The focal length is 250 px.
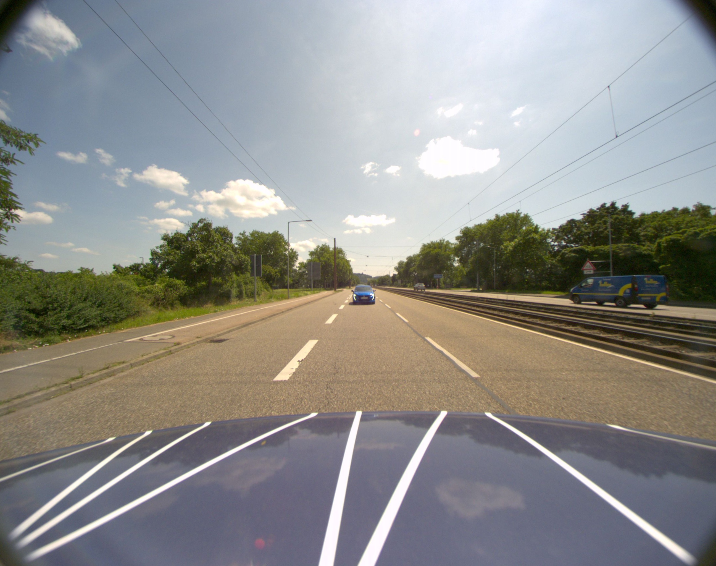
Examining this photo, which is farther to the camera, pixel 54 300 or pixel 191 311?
pixel 191 311

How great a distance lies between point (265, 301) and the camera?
20.8 meters

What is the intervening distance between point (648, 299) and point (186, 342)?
21.7m

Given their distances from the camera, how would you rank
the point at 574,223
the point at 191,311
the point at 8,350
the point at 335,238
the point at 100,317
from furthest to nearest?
the point at 335,238 > the point at 574,223 > the point at 191,311 > the point at 100,317 > the point at 8,350

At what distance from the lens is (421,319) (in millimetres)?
11316

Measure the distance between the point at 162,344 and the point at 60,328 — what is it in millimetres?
2469

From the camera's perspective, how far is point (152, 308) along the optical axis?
10.5 meters

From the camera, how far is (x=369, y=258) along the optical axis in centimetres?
6655

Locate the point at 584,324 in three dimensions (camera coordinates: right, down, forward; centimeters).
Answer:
(845, 144, 944)

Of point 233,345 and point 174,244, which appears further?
point 174,244

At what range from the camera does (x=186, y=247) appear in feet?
46.5

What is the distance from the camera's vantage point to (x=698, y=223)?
95.0 ft

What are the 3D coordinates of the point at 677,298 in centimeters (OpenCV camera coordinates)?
(1631, 63, 1290)

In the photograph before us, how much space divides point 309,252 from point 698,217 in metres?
64.8

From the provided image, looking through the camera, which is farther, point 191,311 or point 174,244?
point 174,244

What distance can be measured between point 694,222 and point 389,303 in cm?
3887

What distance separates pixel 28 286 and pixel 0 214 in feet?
8.29

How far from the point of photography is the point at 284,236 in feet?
206

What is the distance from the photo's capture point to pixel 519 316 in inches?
487

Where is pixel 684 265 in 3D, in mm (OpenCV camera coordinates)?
(25672, -1586, 19863)

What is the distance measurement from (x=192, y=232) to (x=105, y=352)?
38.1 ft

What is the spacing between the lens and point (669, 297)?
12926 millimetres

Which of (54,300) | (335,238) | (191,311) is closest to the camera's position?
(54,300)
